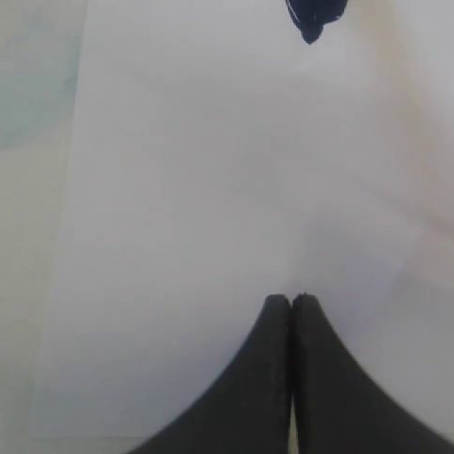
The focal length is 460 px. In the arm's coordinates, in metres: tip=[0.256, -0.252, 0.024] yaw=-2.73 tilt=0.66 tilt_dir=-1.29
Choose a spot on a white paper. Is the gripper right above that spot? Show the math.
White paper: at (251, 163)
Spot straight below the gripper: (286, 331)
Error right in the picture: about -0.010 m
Error up in the picture: about 0.049 m
Picture right, in the arm's axes = (cos(yaw), sin(yaw)) = (cos(-2.73), sin(-2.73)) = (-0.916, -0.400)
Picture up, in the arm's axes = (-sin(yaw), cos(yaw)) = (0.400, -0.916)
Move = error right * picture right + error up * picture up = -0.010 * (-0.916, -0.400) + 0.049 * (0.400, -0.916) = (0.029, -0.041) m
Goal = tip + move = (0.256, -0.252) + (0.029, -0.041) = (0.285, -0.293) m
Length of the move = sqrt(0.029^2 + (-0.041)^2) = 0.050 m
Lined up (within 0.02 m)? 0.050 >= 0.02, so no
